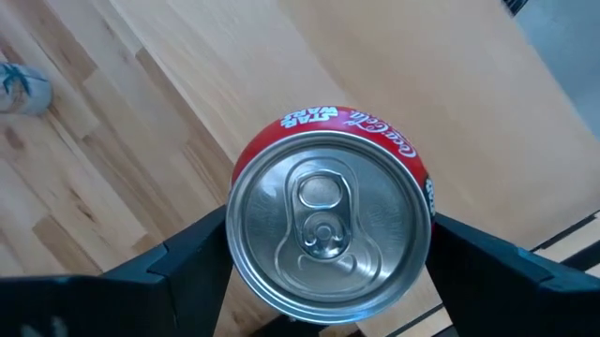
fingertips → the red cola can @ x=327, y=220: 2.7 cm
